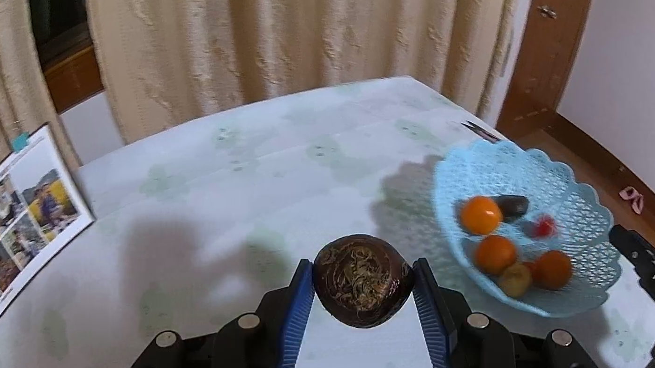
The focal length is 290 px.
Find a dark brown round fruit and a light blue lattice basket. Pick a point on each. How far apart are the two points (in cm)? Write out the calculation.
Dark brown round fruit: pixel (362, 279), depth: about 10.8 cm
Light blue lattice basket: pixel (489, 169), depth: about 31.3 cm
Offset across the image: about 16.0 cm
Depth offset = 31.3 - 10.8 = 20.5 cm
Straight-line distance = sqrt(offset across the image^2 + depth offset^2) = sqrt(16.0^2 + 20.5^2) = 26.0 cm
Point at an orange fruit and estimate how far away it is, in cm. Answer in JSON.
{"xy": [482, 216], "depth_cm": 25.9}
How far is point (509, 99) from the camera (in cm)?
145.0
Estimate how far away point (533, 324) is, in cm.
20.8
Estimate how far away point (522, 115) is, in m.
1.672
